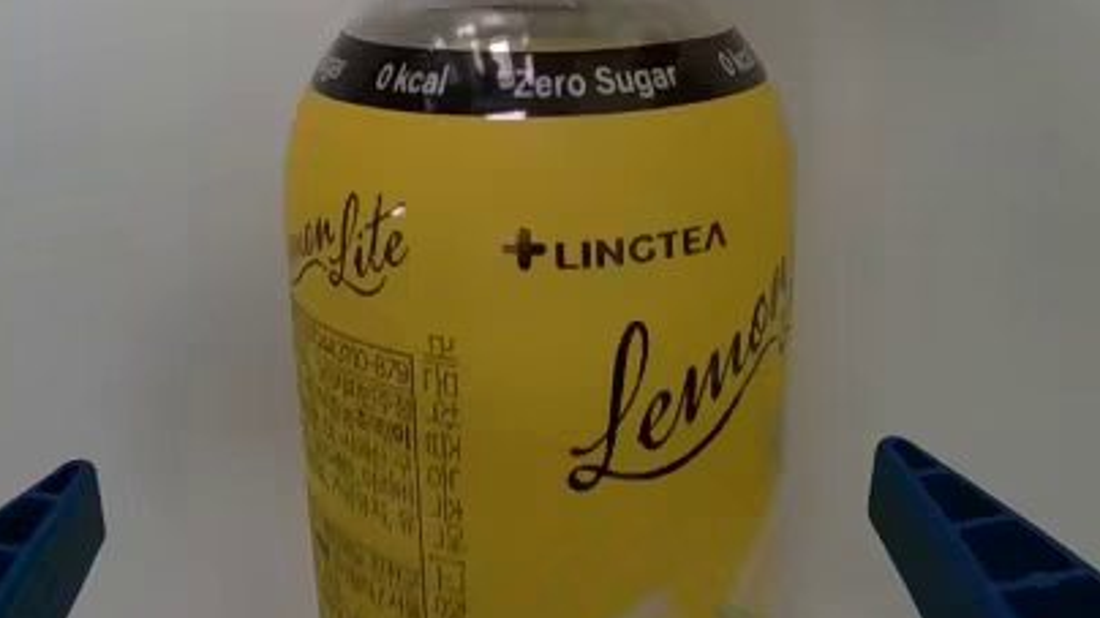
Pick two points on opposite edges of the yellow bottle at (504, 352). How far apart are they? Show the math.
Actual span: about 5.8 cm
Endpoints: (295, 352), (785, 352)
Span in pixels = 785 - 295 = 490 px
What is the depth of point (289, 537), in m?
0.188
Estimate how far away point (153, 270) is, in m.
0.176
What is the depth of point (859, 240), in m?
0.173
